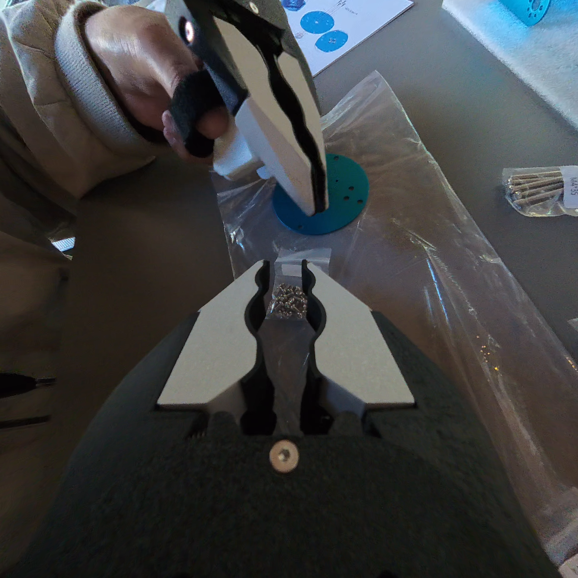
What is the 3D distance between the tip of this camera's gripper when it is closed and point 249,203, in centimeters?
9.8

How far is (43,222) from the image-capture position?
0.903 ft

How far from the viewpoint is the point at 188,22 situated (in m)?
0.111

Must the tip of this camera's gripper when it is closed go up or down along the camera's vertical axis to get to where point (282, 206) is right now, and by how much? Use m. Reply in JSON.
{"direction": "up", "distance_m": 0.056}

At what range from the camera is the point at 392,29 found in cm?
25.1

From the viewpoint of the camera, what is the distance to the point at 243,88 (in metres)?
0.116

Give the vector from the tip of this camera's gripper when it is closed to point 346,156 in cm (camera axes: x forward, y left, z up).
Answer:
(5.7, -5.0, 9.9)

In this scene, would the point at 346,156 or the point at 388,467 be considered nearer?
the point at 388,467

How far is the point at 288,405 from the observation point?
0.507ft

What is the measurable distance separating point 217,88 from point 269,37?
0.053m

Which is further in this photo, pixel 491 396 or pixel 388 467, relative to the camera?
pixel 491 396

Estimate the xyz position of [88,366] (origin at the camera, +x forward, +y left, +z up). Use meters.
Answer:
(0.202, 0.167, -0.065)

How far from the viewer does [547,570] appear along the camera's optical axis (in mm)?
39

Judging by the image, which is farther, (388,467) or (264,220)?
(264,220)

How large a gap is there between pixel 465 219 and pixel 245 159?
153 mm

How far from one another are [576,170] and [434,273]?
109mm

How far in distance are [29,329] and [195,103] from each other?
24.0cm

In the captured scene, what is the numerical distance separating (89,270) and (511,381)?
34.4cm

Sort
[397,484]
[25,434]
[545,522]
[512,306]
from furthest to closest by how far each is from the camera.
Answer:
[25,434] → [512,306] → [545,522] → [397,484]

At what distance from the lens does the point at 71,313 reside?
226 millimetres

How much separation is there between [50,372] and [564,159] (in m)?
0.432

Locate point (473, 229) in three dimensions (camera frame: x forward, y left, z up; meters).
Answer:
(0.164, -0.124, 0.040)

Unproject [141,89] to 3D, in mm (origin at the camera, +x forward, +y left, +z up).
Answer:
(179, 109, 147)

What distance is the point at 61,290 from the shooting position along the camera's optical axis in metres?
0.240

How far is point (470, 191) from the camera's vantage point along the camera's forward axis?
0.568ft

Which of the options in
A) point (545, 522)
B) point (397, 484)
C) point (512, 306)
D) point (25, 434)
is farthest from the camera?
point (25, 434)

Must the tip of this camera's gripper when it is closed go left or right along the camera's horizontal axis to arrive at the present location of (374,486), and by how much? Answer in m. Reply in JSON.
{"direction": "right", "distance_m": 0.017}
